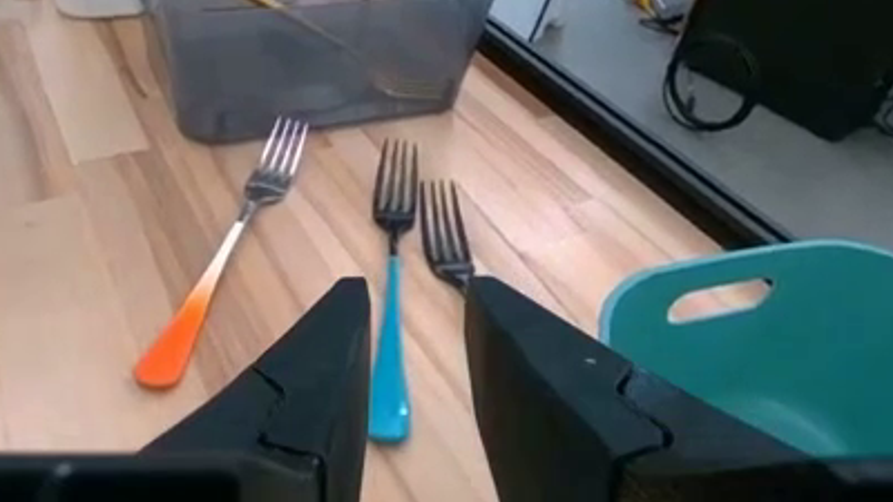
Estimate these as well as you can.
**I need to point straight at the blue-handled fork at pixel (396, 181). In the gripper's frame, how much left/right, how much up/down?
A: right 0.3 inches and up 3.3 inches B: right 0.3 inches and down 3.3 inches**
B

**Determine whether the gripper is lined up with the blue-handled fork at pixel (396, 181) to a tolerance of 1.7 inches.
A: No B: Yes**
A

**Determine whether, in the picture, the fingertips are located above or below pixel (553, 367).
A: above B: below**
A

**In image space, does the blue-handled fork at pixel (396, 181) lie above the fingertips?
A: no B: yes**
B

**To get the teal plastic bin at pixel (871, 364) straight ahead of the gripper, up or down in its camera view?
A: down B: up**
A

